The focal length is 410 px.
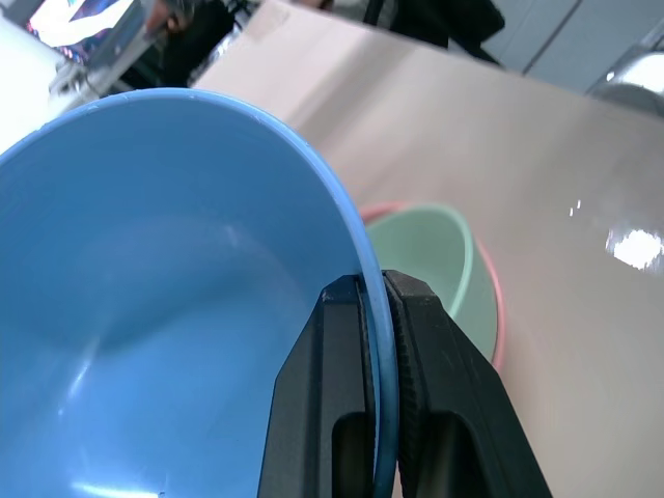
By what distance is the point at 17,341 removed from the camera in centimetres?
13.4

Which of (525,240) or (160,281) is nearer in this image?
(160,281)

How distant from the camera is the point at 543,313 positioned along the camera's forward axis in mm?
213

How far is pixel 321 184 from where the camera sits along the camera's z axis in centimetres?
8.3

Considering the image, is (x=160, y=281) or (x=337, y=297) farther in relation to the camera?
(x=160, y=281)

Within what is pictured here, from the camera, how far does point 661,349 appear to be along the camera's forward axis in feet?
0.59

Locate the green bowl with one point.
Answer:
(432, 259)

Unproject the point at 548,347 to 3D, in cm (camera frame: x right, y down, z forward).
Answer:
(10.9, 4.9, 20.5)

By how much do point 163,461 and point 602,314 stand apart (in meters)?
0.20

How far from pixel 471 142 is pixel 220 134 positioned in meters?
0.24

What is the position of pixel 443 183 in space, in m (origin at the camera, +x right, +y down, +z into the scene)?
(0.079, -0.048, 0.290)

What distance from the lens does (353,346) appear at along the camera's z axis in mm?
66

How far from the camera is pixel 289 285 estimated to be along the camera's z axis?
123 millimetres

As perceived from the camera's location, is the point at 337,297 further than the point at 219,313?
No

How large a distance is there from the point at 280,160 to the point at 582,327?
184 millimetres

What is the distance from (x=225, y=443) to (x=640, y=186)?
0.24 meters

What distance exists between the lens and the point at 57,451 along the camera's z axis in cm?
13.2

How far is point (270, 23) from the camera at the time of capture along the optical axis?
62.5 cm
